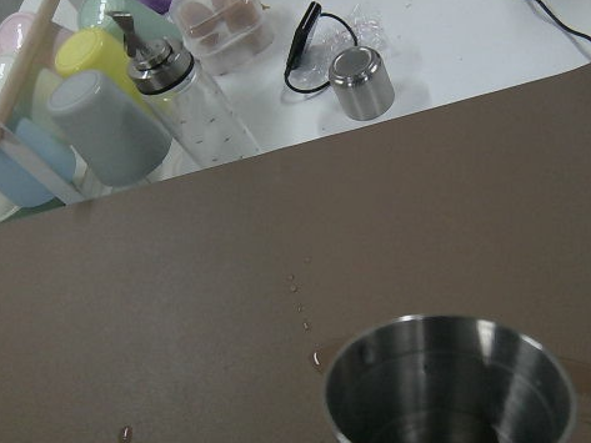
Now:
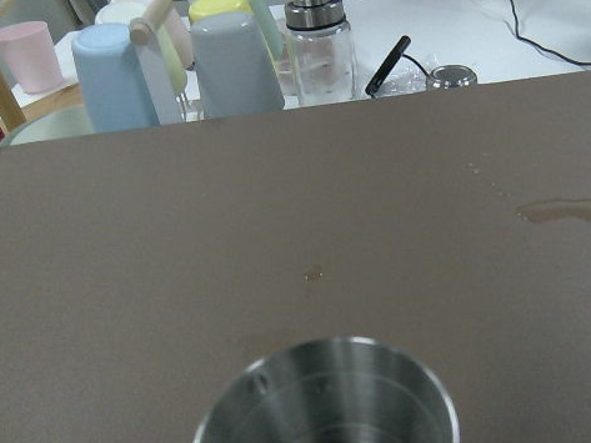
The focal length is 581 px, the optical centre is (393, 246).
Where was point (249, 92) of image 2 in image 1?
[123, 157]
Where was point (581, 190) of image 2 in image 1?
[383, 320]
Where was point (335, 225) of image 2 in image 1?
[159, 368]
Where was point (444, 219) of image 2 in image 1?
[250, 362]
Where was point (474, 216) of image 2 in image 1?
[276, 359]
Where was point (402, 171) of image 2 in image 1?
[231, 287]
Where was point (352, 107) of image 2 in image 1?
[209, 179]
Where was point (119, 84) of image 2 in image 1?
[2, 170]
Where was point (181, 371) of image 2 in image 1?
out of view
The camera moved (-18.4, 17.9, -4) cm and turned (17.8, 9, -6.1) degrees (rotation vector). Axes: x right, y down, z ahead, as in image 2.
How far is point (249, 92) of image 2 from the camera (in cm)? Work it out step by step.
In image 1: (123, 157)
Lens distortion: small
With the camera's turn undone = (123, 157) rotated by (-17.8, -9, 6.1) degrees = (7, 303)
Parallax in x = 7 − 249 = -242 px
Pixels from centre = 7 − 393 = -386 px
Depth = (focal length × move right − pixels from centre × move ahead) ÷ parallax = (581 × (-18.4) − (-386) × (-4)) ÷ (-242) = (-10690.4 − 1544) ÷ (-242) = -12234.4 ÷ (-242) = 50.6 cm
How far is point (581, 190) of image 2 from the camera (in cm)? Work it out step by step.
In image 1: (383, 320)
Lens distortion: small
With the camera's turn undone = (383, 320) rotated by (-17.8, -9, 6.1) degrees = (265, 514)
Parallax in y = 514 − 190 = 324 px
Pixels from centre = 514 − 246 = 268 px
Depth = (focal length × move down − pixels from centre × move ahead) ÷ parallax = (581 × 17.9 − 268 × (-4)) ÷ 324 = (10399.9 − (-1072)) ÷ 324 = 11471.9 ÷ 324 = 35.4 cm
